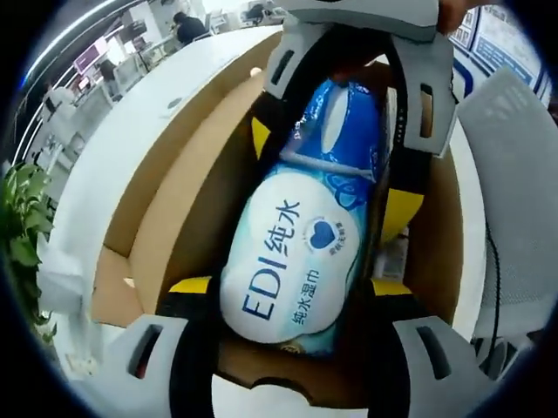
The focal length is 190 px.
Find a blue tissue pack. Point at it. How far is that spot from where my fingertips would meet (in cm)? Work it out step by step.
Where the fingertips would meet: pixel (283, 273), depth ≈ 12.4 cm
Blue tissue pack: pixel (291, 269), depth ≈ 9.9 cm
Forward = object depth − fingertip depth = 9.9 − 12.4 = -2.5 cm
Right of the fingertips ≈ 0.5 cm
Down from the fingertips ≈ -1.3 cm
Straight-line distance = √(forward² + right² + down²) = √((-2.5)² + 0.5² + (-1.3)²) = 2.9 cm
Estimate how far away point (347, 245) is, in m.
0.10
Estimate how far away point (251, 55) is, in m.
0.20
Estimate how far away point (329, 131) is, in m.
0.15
